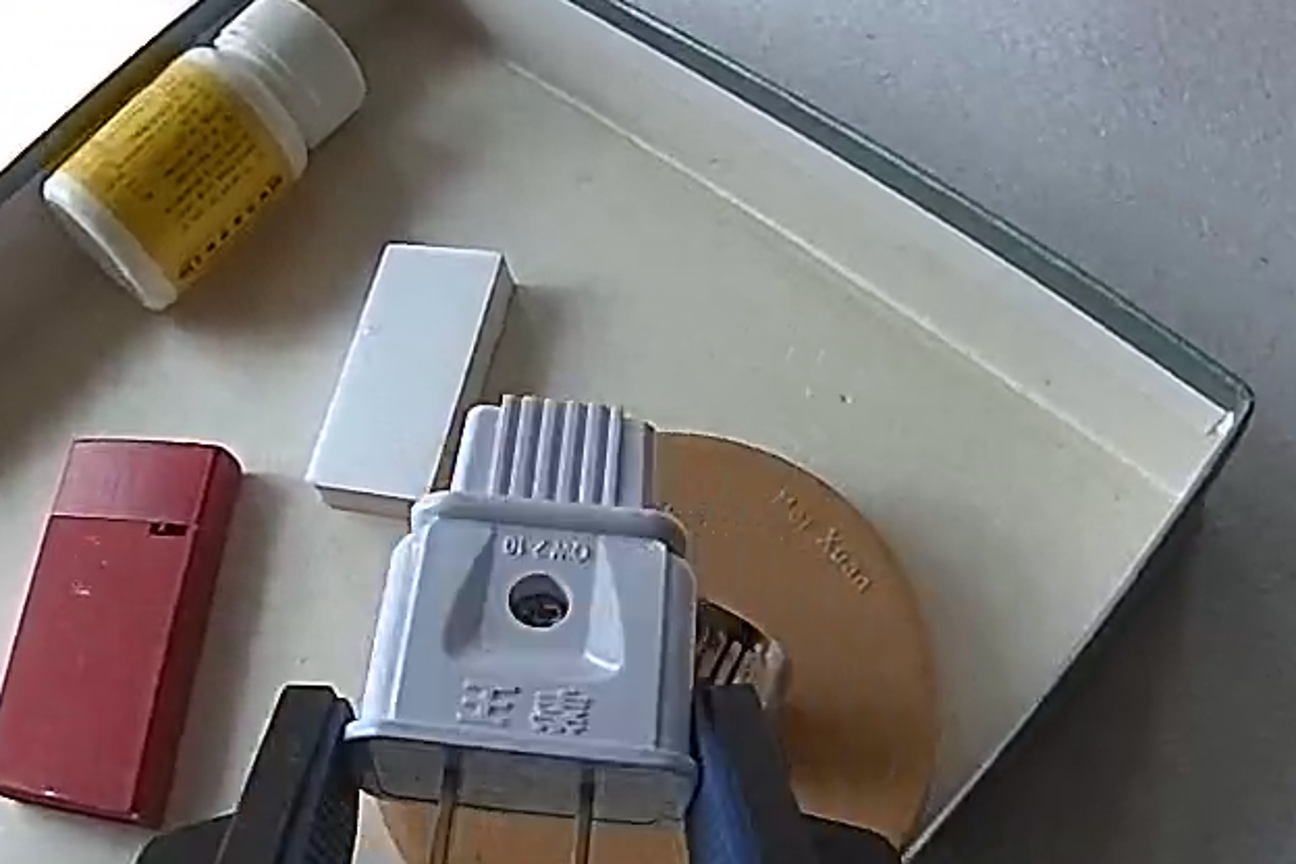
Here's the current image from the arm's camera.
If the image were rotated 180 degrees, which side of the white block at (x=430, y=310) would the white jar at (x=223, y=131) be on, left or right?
Right.
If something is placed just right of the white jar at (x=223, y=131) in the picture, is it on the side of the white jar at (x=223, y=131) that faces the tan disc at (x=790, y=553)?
Yes.
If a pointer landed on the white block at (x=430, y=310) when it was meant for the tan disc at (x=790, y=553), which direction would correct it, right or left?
Right.
